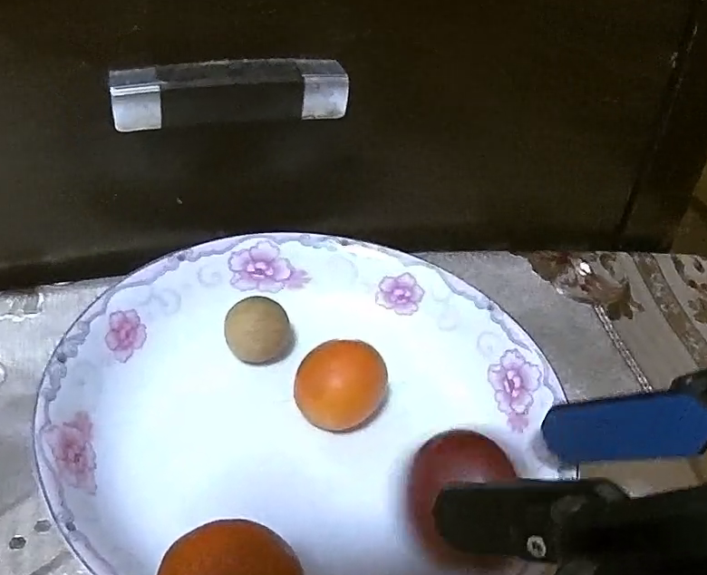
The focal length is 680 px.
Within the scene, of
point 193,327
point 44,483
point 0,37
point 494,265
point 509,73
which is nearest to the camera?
point 44,483

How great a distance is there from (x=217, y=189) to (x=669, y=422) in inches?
7.88

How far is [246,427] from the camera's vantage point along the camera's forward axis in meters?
0.233

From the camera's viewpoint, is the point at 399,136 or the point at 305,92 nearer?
the point at 305,92

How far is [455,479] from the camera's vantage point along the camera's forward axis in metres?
0.180

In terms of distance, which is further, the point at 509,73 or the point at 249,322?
the point at 509,73

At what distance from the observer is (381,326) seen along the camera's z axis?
0.909 ft

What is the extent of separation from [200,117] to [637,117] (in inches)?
8.55

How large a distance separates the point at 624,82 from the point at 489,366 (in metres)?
0.166

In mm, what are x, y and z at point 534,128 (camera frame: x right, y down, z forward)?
(87, -78, 311)

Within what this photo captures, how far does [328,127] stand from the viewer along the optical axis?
0.281 meters

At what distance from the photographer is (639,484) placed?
0.809 feet

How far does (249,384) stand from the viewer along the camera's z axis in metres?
0.248

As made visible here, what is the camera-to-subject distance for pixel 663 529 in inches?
4.01

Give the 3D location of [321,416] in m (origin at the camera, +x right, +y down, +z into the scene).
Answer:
(-0.011, 0.044, 0.230)

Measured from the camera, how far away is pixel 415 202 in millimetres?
319

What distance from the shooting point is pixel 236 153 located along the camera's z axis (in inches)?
10.87

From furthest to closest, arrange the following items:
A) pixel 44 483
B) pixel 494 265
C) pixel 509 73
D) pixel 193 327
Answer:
pixel 494 265 → pixel 509 73 → pixel 193 327 → pixel 44 483

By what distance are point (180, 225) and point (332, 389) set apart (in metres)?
0.111

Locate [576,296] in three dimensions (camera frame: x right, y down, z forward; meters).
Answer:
(0.112, 0.000, 0.328)

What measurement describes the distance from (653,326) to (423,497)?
19.9cm

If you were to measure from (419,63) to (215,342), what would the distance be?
14.4 centimetres

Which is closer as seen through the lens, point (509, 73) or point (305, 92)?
point (305, 92)
